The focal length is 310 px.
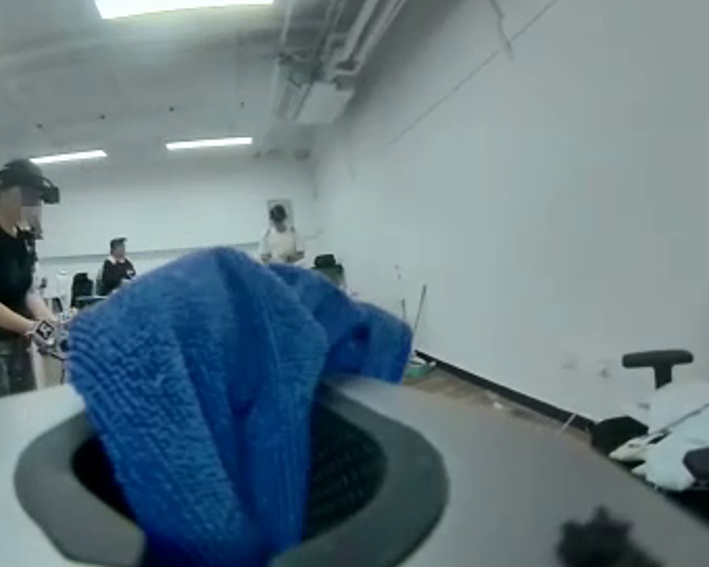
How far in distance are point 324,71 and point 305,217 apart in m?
2.837

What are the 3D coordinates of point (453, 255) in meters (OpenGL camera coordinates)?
(0.767, 0.198, -2.538)

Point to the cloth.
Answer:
[192, 386]

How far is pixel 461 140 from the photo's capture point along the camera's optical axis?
2.162m

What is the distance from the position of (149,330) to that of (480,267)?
7.959 feet

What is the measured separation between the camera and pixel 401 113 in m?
2.700

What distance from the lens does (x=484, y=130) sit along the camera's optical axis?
6.408ft

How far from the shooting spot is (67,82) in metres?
1.992

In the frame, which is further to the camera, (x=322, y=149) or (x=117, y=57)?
(x=322, y=149)

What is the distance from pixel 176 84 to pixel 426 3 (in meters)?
2.854

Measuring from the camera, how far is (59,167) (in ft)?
10.936

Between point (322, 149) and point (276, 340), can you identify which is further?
point (322, 149)

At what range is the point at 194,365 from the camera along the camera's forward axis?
0.068m

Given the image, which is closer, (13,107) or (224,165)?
(13,107)

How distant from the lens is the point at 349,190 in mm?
4058

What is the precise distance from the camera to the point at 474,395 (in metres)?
2.334

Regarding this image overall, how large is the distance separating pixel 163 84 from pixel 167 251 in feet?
8.584

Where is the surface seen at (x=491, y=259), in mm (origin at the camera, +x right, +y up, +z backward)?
(921, 133, -2195)
